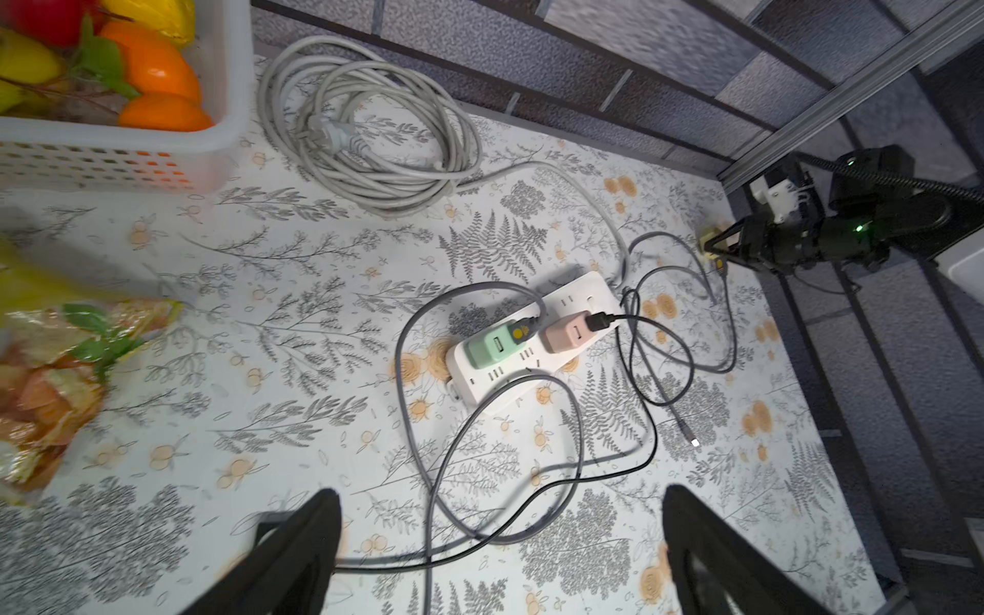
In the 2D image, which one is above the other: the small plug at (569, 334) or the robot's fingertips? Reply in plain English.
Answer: In the 2D image, the small plug at (569, 334) is above the robot's fingertips.
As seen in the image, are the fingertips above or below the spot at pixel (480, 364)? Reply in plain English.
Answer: In the image, the fingertips are below the spot at pixel (480, 364).
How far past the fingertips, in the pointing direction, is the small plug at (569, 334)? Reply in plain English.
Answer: The small plug at (569, 334) is 22.6 cm ahead.
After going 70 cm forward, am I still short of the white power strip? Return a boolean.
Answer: False
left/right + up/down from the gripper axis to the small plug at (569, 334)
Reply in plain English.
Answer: You'd move 7.0 cm right and 8.7 cm down.
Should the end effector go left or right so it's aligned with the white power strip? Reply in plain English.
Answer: Right!
